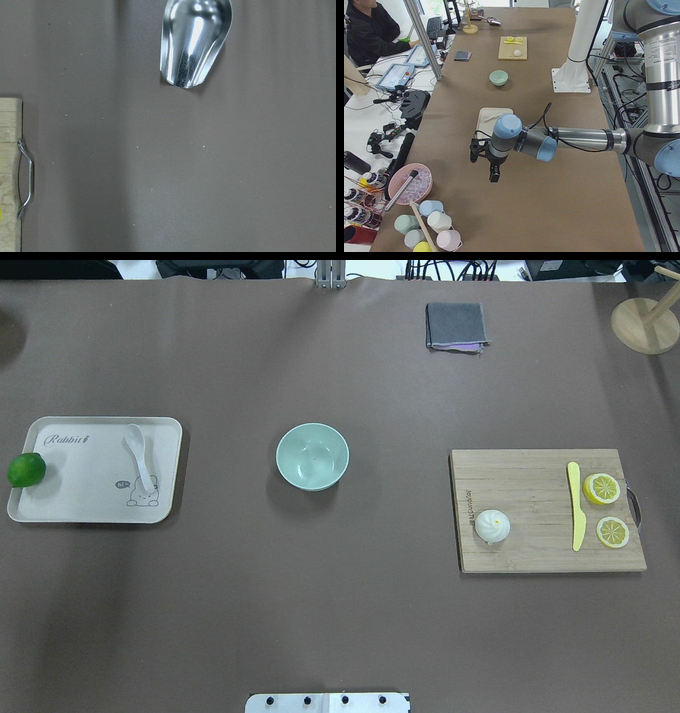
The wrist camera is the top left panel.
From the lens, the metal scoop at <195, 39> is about 35 centimeters away.
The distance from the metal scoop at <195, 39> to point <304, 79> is 19 centimeters.
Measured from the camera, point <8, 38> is 37 centimeters away.
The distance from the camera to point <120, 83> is 38 centimeters.
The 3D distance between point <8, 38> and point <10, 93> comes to 8 centimeters.
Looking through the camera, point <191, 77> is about 36 centimeters away.
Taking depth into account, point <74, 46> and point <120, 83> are 9 centimeters apart.
